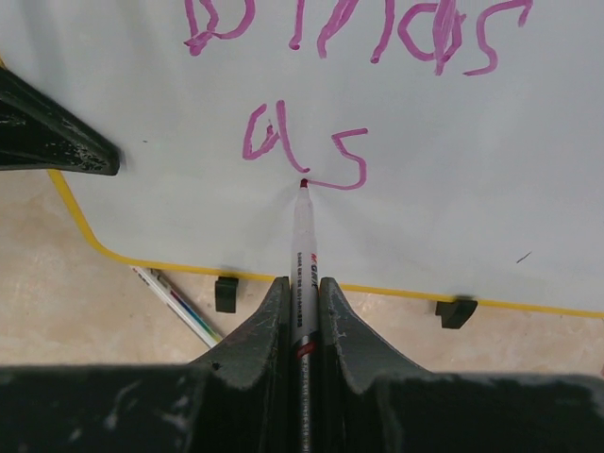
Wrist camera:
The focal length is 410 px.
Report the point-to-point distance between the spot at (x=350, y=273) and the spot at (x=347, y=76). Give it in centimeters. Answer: 13.2
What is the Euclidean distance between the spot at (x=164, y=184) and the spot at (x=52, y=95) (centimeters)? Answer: 5.6
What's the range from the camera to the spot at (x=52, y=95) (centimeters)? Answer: 16.2
